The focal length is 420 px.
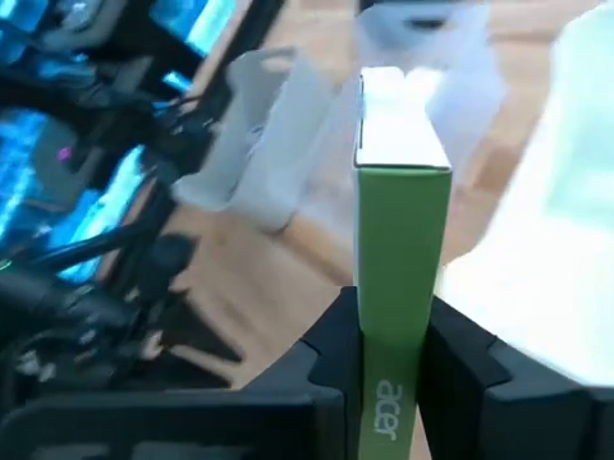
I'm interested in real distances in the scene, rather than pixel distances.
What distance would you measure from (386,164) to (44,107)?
0.598 metres

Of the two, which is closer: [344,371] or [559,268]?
[344,371]

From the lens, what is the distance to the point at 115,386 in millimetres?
342

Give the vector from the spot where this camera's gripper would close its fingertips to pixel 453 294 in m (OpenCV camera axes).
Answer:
(0.060, 0.018, 0.118)

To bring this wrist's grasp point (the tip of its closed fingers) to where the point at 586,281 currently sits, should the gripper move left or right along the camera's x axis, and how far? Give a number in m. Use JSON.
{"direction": "right", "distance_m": 0.153}

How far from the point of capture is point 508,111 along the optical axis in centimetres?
32.4

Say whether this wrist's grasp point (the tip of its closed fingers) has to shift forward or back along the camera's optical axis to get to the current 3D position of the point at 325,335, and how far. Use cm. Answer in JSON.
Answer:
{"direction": "back", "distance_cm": 3.1}

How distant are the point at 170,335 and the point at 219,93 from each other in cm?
46.7

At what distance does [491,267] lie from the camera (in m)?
0.251

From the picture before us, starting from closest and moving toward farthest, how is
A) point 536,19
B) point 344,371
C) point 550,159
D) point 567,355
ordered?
point 344,371, point 567,355, point 550,159, point 536,19

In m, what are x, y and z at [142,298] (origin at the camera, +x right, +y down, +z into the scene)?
(-0.125, 0.053, 0.332)

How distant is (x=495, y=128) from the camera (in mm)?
327

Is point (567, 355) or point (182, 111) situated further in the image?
point (182, 111)

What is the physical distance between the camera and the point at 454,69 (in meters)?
0.380

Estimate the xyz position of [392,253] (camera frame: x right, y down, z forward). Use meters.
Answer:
(0.014, 0.004, 0.069)

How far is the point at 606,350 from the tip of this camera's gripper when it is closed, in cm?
19.8

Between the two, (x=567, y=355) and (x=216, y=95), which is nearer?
(x=567, y=355)

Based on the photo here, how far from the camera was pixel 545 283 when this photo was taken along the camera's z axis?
25.9 cm

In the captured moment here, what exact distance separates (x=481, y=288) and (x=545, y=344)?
0.199 feet

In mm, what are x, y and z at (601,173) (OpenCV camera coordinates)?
(197, -38, 256)

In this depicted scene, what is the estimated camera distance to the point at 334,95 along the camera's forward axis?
0.481m

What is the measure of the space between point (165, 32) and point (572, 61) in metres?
0.869

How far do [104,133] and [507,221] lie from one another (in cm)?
53.7

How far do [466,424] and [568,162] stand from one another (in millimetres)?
272

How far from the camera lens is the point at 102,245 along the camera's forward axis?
2.201 feet

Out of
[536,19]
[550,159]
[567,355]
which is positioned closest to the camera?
[567,355]

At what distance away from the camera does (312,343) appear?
74 millimetres
